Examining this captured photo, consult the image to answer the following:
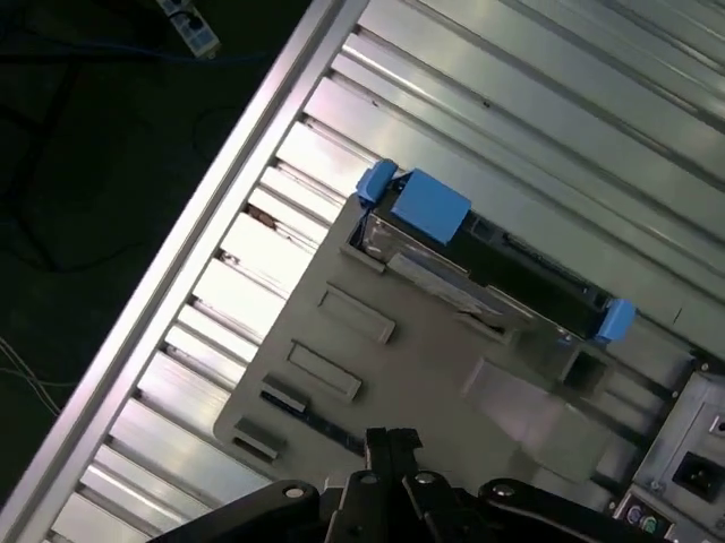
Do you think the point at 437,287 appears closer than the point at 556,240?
Yes

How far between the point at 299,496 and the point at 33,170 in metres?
1.36

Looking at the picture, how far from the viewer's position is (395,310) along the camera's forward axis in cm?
32.0

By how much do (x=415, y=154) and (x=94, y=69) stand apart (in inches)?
45.92

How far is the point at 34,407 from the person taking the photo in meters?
1.13

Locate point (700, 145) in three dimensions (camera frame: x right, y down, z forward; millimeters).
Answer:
(256, -99, 334)

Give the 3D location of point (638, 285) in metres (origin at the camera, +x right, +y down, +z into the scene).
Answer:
(0.207, 0.007, 0.331)

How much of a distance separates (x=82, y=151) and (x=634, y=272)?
126.0 cm

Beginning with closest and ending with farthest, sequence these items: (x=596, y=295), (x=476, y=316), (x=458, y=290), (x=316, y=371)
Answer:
(x=596, y=295) < (x=458, y=290) < (x=476, y=316) < (x=316, y=371)

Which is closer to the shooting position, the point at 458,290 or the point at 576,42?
the point at 458,290

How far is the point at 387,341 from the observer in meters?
0.32

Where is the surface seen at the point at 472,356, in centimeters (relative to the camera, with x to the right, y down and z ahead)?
(8.1, 5.7, 32.0)

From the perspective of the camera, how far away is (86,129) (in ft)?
3.73

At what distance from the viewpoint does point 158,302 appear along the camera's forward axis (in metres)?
0.34

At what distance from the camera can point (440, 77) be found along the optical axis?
0.34 metres

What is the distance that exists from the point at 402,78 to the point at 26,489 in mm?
407

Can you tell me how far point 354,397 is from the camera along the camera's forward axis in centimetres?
31.8

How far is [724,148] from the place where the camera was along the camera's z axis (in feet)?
1.09

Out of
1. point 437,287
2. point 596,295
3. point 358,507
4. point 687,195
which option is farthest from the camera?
point 687,195

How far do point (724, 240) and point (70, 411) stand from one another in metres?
0.50

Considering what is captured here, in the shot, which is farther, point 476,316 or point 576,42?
point 576,42

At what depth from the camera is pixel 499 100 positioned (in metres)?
0.34

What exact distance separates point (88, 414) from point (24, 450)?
1.08 metres
